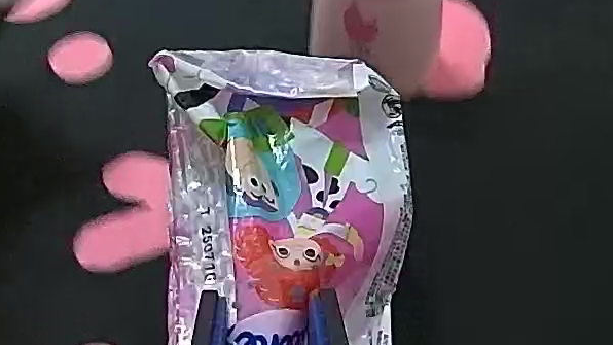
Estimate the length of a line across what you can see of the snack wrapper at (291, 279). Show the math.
True size ≈ 5.1 cm
Edges: (168, 286), (398, 273)
Size in pixels = √((398 - 168)² + (286 - 273)²) = 230 px
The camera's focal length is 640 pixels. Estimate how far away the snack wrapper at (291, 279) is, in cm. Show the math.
Distance = focal length · true size / size in pixels = 640 · 5.1 / 230 = 14.2 cm
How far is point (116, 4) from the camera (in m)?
0.294
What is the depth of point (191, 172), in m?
0.147
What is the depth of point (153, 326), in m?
0.173
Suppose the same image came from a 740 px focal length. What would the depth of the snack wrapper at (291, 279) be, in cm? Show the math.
Distance = focal length · true size / size in pixels = 740 · 5.1 / 230 = 16.4 cm
